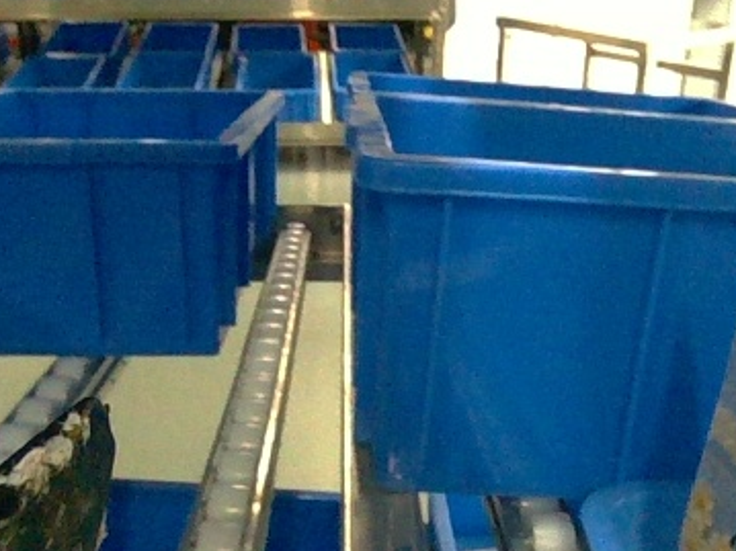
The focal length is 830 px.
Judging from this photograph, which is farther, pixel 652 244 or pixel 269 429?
pixel 269 429

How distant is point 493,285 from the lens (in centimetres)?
37.8

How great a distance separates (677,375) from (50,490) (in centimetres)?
36.0

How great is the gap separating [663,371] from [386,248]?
14.6 centimetres

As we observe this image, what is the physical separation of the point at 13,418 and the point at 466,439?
31.6 centimetres

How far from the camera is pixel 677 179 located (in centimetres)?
35.9

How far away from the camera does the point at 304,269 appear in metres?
0.894

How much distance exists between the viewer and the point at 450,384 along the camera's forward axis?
0.396 m

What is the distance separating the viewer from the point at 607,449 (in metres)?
0.410

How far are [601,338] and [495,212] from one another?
82 mm

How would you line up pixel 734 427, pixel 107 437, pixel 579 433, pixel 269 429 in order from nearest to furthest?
pixel 107 437
pixel 734 427
pixel 579 433
pixel 269 429

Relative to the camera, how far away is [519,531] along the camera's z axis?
444 millimetres

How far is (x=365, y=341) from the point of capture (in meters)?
0.412

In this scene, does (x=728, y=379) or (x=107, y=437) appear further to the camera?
(x=728, y=379)

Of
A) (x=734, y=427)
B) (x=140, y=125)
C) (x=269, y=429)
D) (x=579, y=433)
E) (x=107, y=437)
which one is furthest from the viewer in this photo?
(x=140, y=125)

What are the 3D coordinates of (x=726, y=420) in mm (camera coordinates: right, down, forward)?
(140, 57, 322)

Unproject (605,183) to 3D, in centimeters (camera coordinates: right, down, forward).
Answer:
(10.4, -4.1, 35.8)

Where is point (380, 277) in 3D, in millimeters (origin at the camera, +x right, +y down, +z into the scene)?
(6, 1, 389)

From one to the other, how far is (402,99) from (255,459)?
1.063 feet

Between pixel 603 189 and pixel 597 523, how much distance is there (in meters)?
0.154

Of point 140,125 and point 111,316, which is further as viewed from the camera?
point 140,125

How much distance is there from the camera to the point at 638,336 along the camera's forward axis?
1.270 feet

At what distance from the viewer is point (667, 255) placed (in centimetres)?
37.3
